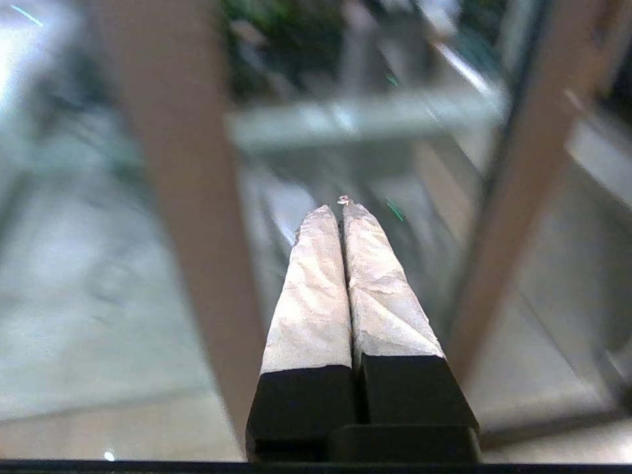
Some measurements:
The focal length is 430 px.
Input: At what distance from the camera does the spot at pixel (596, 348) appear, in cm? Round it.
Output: 139cm
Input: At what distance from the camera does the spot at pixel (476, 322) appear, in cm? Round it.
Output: 73cm
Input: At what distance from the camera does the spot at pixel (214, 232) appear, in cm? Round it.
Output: 43cm
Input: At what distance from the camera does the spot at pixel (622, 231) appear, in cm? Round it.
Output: 171cm
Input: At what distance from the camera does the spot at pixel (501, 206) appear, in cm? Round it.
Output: 56cm
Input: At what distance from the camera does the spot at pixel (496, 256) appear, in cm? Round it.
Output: 62cm
